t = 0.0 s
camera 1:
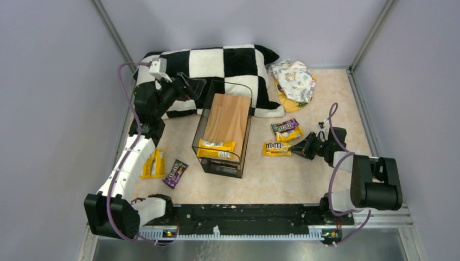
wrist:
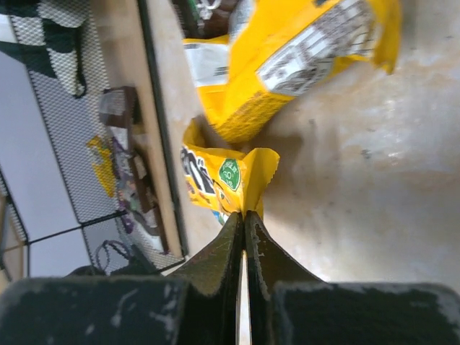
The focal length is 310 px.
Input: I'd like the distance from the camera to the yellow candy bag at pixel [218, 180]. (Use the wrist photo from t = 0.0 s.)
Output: ~6.2 inches
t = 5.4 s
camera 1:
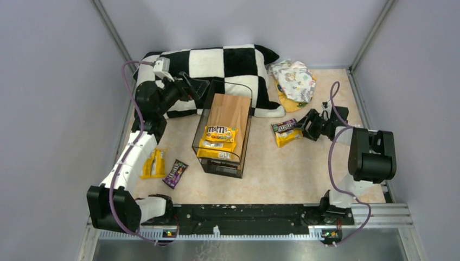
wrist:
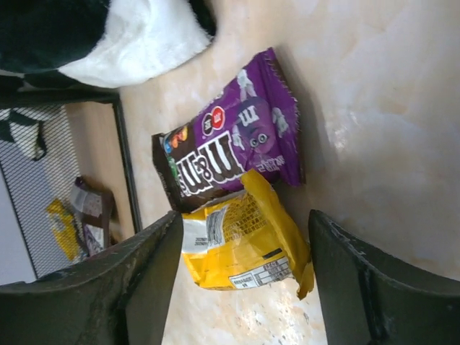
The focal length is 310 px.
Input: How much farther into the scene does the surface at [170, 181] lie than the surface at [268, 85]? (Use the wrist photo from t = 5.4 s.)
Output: ~3.4 inches
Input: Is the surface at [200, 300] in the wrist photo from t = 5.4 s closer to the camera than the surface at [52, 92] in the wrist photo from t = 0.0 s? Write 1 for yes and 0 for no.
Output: 1
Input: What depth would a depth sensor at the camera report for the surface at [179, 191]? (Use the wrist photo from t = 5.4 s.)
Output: ~8.6 inches
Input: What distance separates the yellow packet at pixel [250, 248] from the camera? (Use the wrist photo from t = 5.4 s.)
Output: ~5.5 inches
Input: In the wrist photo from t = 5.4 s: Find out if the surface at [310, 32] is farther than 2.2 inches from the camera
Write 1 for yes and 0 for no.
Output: 1
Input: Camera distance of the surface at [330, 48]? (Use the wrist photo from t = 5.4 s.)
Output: ~4.8 inches
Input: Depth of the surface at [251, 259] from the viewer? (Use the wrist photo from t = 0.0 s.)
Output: ~3.5 inches
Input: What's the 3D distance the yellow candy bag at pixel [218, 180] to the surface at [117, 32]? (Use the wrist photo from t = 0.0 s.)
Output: ~9.3 inches
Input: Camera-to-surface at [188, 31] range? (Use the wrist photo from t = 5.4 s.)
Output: ~6.6 inches
